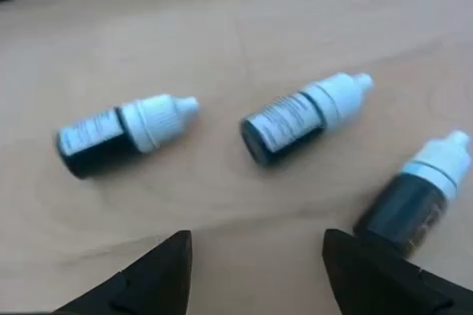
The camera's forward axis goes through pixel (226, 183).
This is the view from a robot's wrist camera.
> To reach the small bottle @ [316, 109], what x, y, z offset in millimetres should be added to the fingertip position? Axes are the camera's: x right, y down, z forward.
20, -44, 1
